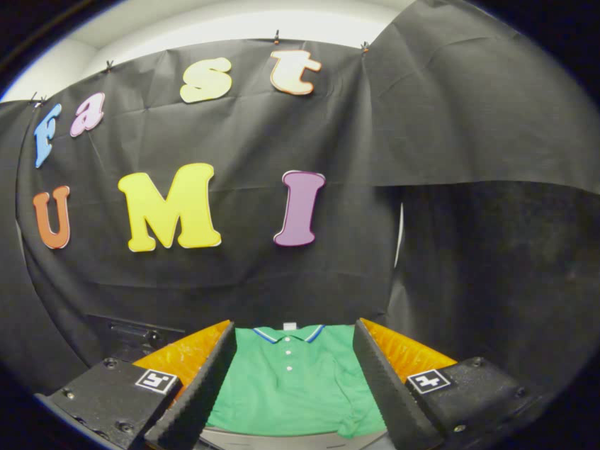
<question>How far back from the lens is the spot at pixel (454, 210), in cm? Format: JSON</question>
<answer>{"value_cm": 50.8}</answer>
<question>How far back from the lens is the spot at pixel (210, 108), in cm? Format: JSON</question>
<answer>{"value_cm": 64.5}</answer>
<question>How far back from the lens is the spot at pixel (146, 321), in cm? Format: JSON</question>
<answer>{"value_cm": 71.3}</answer>
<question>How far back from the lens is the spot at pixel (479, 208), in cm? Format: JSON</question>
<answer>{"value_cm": 41.9}</answer>
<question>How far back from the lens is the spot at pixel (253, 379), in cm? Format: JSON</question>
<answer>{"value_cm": 26.7}</answer>
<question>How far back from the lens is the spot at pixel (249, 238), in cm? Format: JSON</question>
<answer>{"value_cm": 75.5}</answer>
